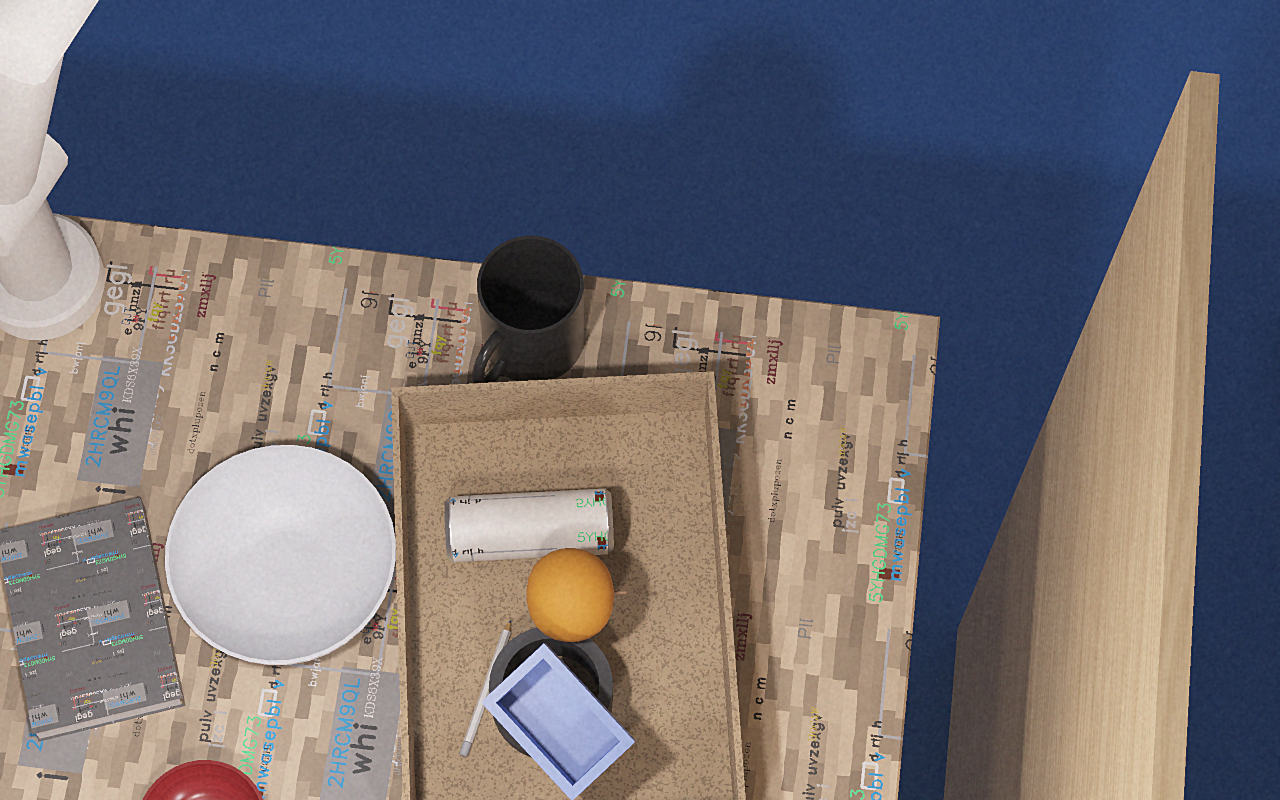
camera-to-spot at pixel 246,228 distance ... 10.9 feet
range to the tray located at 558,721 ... 7.0 feet
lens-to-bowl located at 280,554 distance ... 7.3 feet
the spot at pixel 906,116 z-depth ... 11.2 feet
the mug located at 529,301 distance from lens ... 7.6 feet
